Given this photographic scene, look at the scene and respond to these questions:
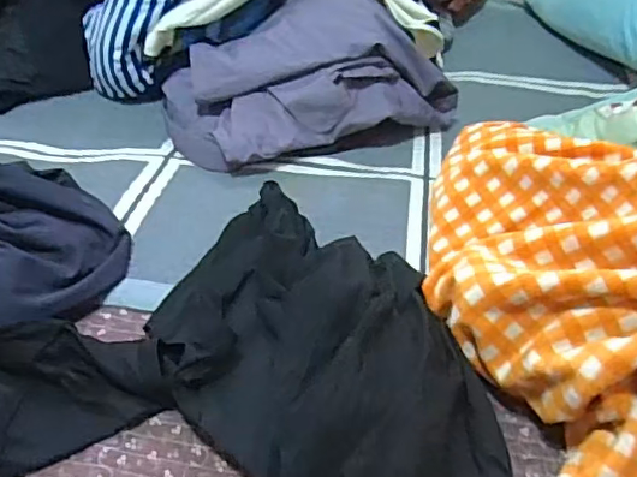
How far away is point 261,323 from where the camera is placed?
591 millimetres

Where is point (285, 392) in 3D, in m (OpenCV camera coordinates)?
(-0.024, 0.112, 0.490)

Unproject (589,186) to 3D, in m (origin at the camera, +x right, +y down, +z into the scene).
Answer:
(0.234, -0.045, 0.583)

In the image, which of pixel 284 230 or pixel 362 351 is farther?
pixel 284 230

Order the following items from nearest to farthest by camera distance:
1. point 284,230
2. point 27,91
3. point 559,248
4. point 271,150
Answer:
point 559,248, point 284,230, point 271,150, point 27,91

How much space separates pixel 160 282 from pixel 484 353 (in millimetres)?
316

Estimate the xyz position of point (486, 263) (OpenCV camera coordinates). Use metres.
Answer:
(0.138, 0.021, 0.554)

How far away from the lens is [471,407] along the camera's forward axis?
0.517m

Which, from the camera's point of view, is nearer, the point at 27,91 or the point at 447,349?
the point at 447,349

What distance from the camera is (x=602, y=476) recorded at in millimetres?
459

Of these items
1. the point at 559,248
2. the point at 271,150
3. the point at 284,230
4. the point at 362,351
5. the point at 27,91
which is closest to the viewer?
the point at 362,351

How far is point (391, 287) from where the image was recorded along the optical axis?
563mm

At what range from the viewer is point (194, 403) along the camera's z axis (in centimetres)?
53.5

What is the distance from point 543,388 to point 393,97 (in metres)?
0.452

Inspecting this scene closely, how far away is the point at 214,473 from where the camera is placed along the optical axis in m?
0.513

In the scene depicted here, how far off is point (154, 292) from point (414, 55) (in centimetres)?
46.0

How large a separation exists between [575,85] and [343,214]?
0.512 meters

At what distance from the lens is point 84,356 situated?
1.807 ft

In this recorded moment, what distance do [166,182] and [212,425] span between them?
14.53 inches

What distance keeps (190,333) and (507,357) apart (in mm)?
265

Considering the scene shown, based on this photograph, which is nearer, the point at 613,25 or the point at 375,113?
the point at 375,113

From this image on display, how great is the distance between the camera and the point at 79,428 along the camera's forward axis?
532 mm

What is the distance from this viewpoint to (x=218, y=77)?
84.1 cm
